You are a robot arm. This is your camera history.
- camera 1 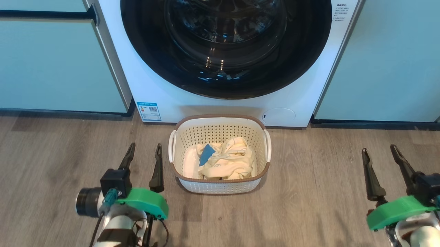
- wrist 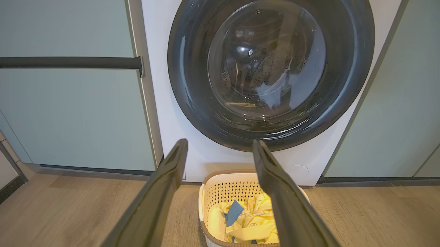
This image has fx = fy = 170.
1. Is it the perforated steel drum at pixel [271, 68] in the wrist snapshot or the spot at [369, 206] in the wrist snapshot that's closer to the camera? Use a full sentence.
Comparing the perforated steel drum at pixel [271, 68] in the wrist snapshot and the spot at [369, 206] in the wrist snapshot, the smaller distance from the camera belongs to the perforated steel drum at pixel [271, 68] in the wrist snapshot.
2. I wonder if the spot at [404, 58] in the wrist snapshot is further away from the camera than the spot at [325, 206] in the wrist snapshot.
No.
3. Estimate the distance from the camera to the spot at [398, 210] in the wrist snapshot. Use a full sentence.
The range from the camera to the spot at [398, 210] in the wrist snapshot is 621 millimeters.
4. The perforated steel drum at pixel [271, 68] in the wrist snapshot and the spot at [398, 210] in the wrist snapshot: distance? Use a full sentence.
The perforated steel drum at pixel [271, 68] in the wrist snapshot and the spot at [398, 210] in the wrist snapshot sit about 767 millimeters from each other.
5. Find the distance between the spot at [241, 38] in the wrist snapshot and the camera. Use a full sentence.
The distance between the camera and the spot at [241, 38] in the wrist snapshot comes out to 418 millimeters.
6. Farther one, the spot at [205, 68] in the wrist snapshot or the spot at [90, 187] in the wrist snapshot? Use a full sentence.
Given the spot at [205, 68] in the wrist snapshot and the spot at [90, 187] in the wrist snapshot, the farther one from the lens is the spot at [90, 187] in the wrist snapshot.
